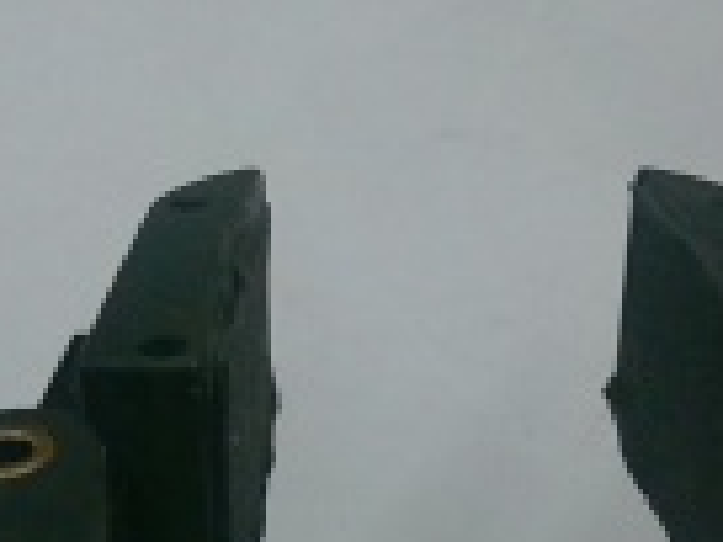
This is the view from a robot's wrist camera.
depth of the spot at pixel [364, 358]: 7 inches.
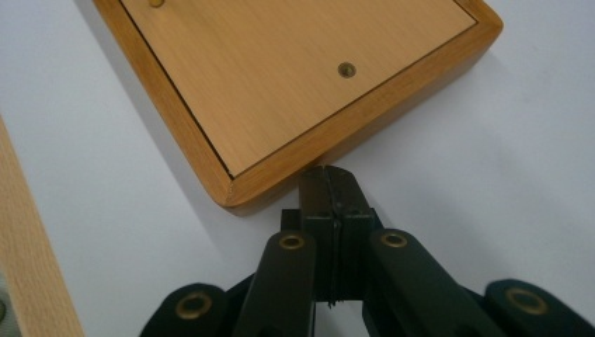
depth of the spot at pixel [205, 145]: 4 inches.
